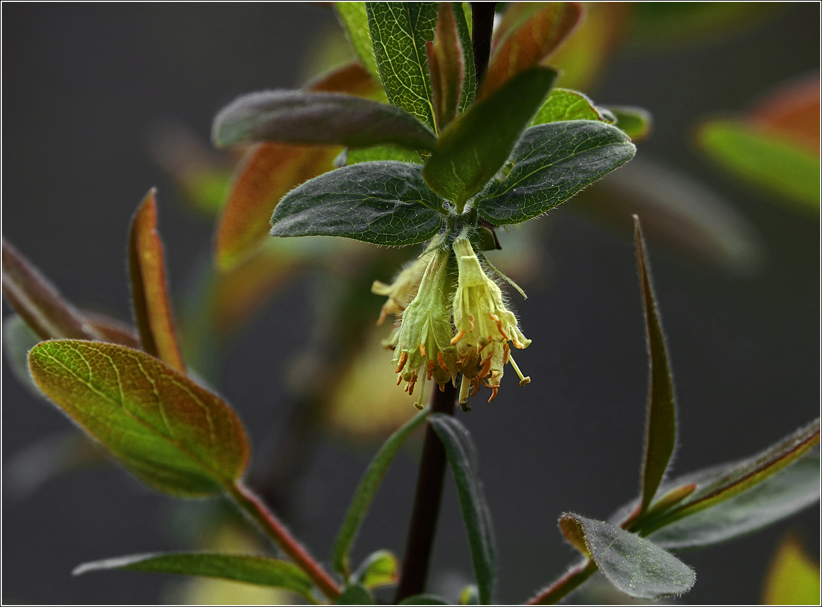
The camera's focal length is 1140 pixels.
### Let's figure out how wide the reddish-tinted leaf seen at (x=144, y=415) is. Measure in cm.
about 1.0 centimetres

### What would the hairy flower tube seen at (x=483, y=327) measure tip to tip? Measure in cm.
about 1.4 centimetres

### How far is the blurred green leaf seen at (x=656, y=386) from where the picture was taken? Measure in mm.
about 104 millimetres

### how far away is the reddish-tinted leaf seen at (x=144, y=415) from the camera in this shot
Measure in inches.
about 4.3 inches

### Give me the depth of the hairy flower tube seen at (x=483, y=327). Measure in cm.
about 9.3 centimetres

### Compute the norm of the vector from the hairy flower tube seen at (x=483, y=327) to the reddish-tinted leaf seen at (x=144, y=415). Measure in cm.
about 3.7 centimetres

